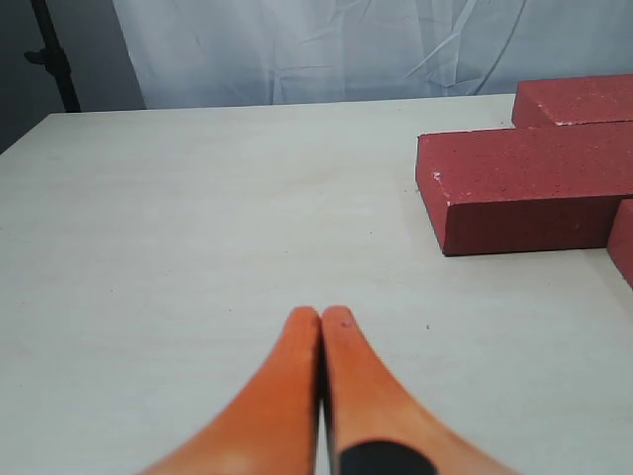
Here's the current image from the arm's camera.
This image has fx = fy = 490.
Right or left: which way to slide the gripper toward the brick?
right
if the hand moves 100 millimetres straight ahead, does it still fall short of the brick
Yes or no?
yes
